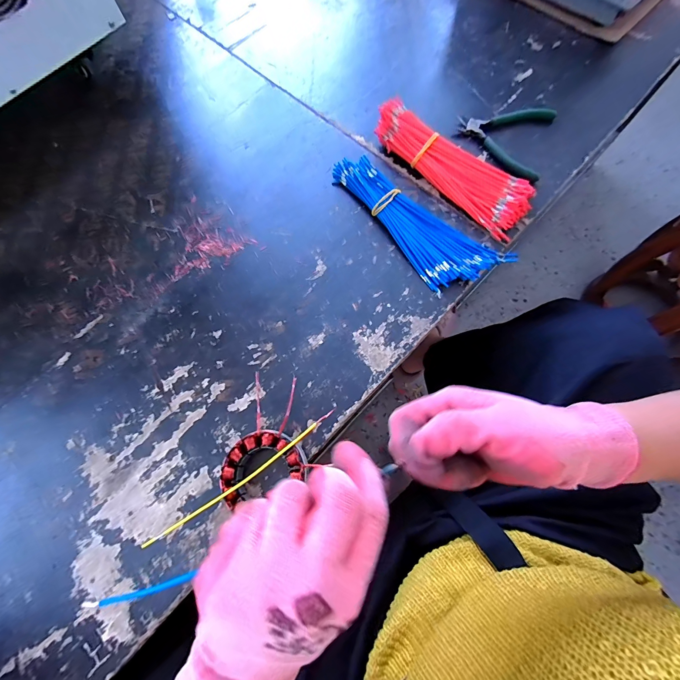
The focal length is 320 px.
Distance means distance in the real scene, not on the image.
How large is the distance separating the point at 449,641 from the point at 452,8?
0.925m

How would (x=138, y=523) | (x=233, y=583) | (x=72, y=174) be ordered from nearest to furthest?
(x=233, y=583)
(x=138, y=523)
(x=72, y=174)

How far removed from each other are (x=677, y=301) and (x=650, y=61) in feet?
2.172

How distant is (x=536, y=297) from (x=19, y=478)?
1196mm

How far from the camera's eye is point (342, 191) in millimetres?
474

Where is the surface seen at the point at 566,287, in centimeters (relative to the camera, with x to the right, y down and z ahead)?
(70.3, -16.4, 100.6)

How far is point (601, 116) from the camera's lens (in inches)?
19.66

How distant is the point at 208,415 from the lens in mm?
385

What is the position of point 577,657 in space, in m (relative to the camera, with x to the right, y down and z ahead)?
(0.149, 0.199, 0.203)

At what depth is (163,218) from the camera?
1.561ft

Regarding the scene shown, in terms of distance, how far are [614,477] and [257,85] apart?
2.264 ft

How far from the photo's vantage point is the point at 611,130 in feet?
1.622

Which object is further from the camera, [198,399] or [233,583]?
[198,399]

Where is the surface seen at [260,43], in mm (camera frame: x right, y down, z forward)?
(-140, -524, 573)

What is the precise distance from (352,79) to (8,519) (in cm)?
76.9

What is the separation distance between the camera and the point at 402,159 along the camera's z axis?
48.0 centimetres

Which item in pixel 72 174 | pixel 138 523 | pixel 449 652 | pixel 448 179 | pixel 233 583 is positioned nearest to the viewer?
pixel 233 583

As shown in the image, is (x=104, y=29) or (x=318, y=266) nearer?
(x=318, y=266)

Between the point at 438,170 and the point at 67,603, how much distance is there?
0.659 metres

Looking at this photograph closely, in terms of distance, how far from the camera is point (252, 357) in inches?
15.91

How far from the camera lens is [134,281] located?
17.54 inches

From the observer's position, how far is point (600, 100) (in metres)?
0.508

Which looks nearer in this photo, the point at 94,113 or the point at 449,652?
the point at 449,652
